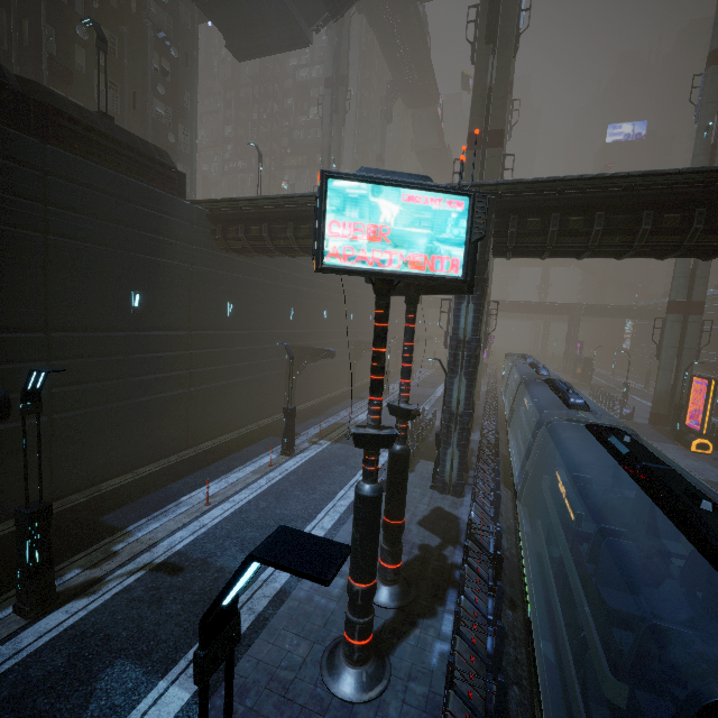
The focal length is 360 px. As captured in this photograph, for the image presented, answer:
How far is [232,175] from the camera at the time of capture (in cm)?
6431

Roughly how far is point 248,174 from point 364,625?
2771 inches

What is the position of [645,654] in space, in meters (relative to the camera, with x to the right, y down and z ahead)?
(3.06, 3.16, 3.83)

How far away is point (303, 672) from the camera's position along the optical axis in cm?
720

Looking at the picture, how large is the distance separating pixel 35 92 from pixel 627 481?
20525 millimetres

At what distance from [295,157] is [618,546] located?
224 ft

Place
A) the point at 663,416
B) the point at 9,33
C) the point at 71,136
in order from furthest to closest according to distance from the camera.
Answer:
the point at 663,416 → the point at 9,33 → the point at 71,136

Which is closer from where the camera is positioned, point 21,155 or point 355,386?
point 21,155

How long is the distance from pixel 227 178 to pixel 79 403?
2501 inches

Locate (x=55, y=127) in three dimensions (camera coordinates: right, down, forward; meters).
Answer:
(-10.01, -7.64, 11.84)

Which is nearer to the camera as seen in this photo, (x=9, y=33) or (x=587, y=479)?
(x=587, y=479)

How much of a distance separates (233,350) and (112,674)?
50.0ft

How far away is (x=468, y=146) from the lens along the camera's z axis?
74.3 feet

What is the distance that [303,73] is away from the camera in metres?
56.5

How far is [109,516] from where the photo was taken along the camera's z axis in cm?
1199

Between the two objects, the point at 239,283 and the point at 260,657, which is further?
the point at 239,283

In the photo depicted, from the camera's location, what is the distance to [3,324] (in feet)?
35.9

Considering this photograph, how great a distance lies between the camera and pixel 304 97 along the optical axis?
59906mm

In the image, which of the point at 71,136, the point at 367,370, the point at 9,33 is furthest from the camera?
the point at 367,370

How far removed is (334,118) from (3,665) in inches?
1680

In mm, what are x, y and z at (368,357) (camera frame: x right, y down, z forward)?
(1140, -201, 42906)

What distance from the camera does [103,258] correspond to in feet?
43.6

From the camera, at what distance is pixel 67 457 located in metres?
13.0
